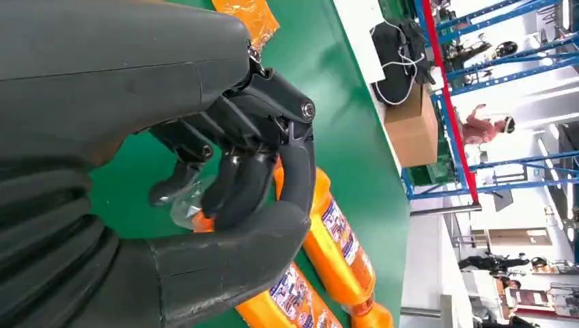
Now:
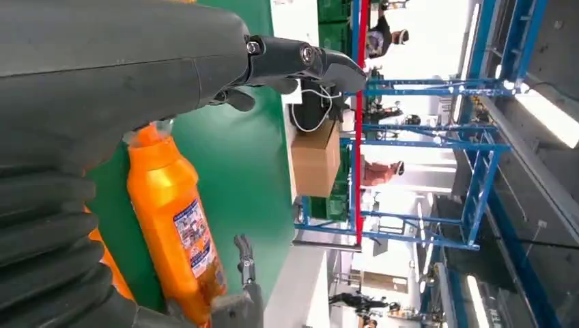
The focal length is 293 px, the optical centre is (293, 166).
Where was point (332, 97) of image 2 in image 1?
[415, 62]
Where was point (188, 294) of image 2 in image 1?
[346, 281]
